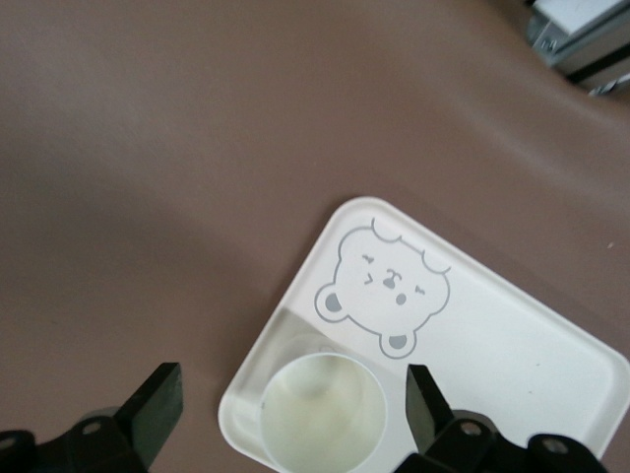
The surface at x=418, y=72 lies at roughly 31 cm from the camera.
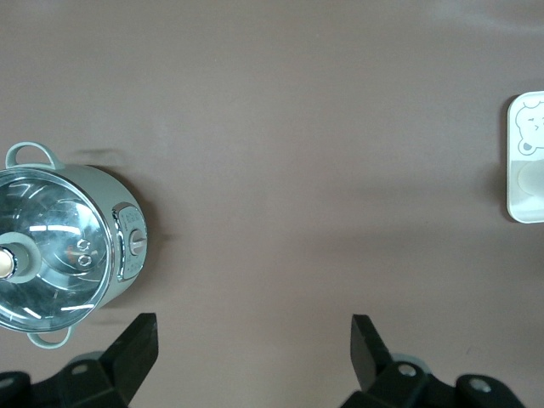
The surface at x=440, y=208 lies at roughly 58 cm from the camera.
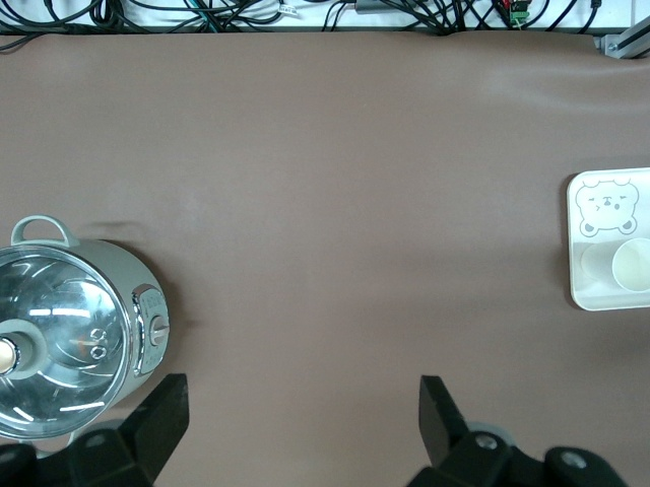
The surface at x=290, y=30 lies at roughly 62 cm from the camera.
